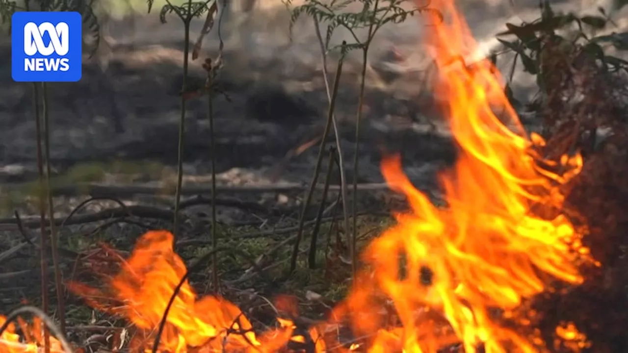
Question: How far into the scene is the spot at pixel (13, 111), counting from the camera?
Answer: about 117.8 inches

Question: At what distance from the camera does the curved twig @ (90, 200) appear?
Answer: about 117.5 inches

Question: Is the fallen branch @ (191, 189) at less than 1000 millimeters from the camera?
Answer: no

